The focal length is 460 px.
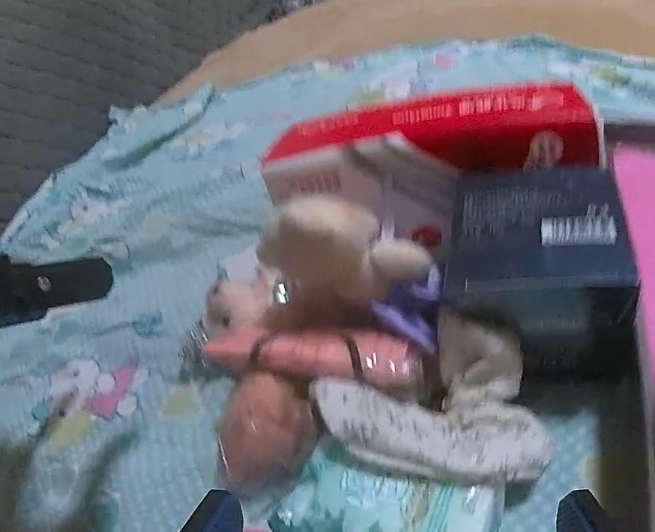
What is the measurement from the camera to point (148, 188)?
0.51 metres

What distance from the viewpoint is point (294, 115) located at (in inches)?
20.40

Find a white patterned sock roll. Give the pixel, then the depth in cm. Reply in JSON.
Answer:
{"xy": [435, 435], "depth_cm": 15.0}

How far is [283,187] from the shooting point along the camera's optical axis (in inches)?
9.84

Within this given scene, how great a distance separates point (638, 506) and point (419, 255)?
13.5 centimetres

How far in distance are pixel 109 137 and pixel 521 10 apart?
0.70 meters

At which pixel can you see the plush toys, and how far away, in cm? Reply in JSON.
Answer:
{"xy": [330, 263], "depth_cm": 18.8}

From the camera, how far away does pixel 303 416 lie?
0.579 feet

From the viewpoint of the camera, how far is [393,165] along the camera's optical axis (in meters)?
0.23

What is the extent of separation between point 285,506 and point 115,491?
124mm

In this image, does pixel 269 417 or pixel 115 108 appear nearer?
pixel 269 417

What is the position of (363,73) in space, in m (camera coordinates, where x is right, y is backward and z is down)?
(0.036, -0.553, -0.247)

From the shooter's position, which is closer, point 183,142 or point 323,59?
point 183,142

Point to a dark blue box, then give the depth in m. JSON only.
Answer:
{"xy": [540, 248], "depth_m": 0.160}

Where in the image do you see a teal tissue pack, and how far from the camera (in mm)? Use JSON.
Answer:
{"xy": [390, 525], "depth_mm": 131}

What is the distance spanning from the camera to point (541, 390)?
7.31 inches

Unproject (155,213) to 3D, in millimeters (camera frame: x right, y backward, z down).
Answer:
(-165, -423, -55)

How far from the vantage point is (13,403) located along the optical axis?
1.016 ft

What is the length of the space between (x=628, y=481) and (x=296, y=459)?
13.6cm

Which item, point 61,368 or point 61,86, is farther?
point 61,86

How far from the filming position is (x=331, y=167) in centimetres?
23.5
